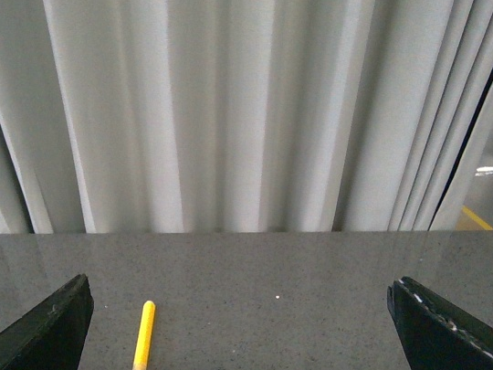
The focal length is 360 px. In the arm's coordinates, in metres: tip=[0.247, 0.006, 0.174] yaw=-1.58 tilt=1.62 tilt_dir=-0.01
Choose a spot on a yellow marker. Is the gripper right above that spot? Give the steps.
Yellow marker: at (144, 337)
Going straight down, the gripper lands: below the image
Gap right in the image ≈ -0.091 m
Gap up in the image ≈ 0.245 m
Image right, in the arm's axes = (cos(yaw), sin(yaw)) = (cos(-1.58), sin(-1.58)) = (-0.009, -1.000)
Image up, in the arm's axes = (-sin(yaw), cos(yaw)) = (1.000, -0.009)
Move = gap right · image right + gap up · image up = -0.091 · (-0.009, -1.000) + 0.245 · (1.000, -0.009) = (0.246, 0.089) m
Goal = tip + move = (0.247, 0.006) + (0.246, 0.089) = (0.493, 0.095) m
Length of the move = √(0.246² + 0.089²) = 0.262 m
Lined up (within 0.02 m)? 0.262 ≥ 0.02, so no
